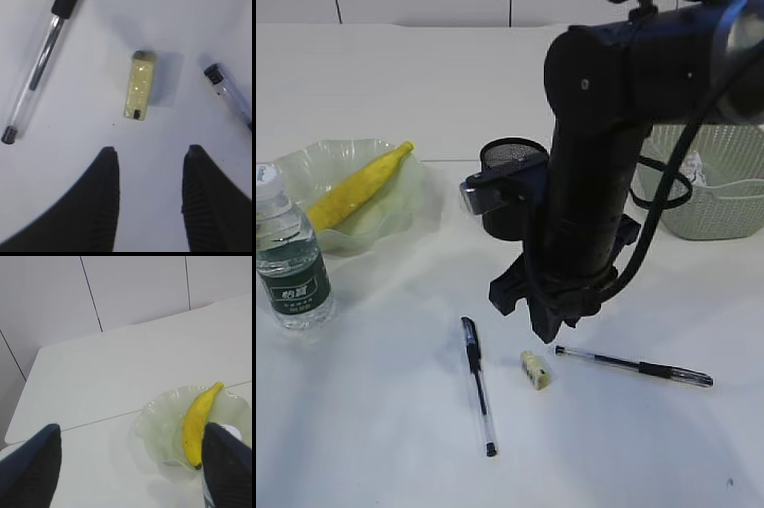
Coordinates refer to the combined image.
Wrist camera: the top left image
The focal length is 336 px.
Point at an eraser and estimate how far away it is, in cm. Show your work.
Location: (138, 95)
Edges: (134, 119), (145, 52)
Size in the image = √((145 - 134)² + (119 - 52)²) = 68 px
Physical size ≈ 3.6 cm
Distance from the camera = focal length · physical size / size in the image = 336 · 3.6 / 68 = 17.8 cm
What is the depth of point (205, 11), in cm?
17.7
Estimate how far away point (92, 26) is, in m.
0.184
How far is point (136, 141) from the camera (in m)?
0.202
